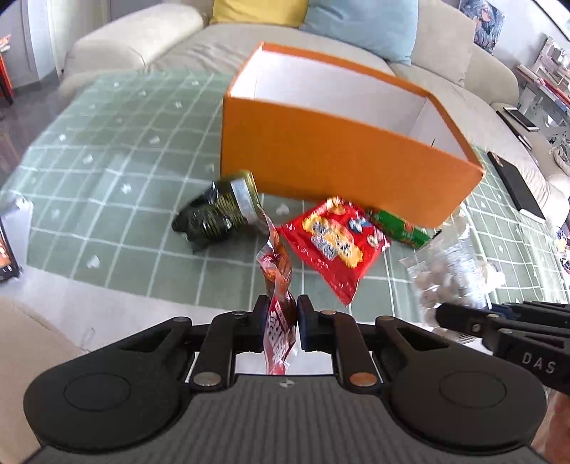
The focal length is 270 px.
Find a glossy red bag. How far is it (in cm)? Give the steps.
Pixel: (333, 237)
Opposite edges: (310, 211), (366, 271)
Size in the image = √((366 - 310)² + (271 - 211)²) = 82 px
Physical size ≈ 7.9 cm
Distance = focal length × physical size / size in the image = 270 × 7.9 / 82 = 26.0 cm
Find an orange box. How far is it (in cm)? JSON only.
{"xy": [317, 126], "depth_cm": 22.6}
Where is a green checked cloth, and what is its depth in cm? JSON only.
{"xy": [107, 177], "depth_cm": 27.9}
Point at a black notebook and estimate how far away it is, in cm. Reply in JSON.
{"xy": [505, 170], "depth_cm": 50.7}
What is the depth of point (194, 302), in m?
0.22
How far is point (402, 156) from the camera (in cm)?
24.1
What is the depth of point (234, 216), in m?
0.26
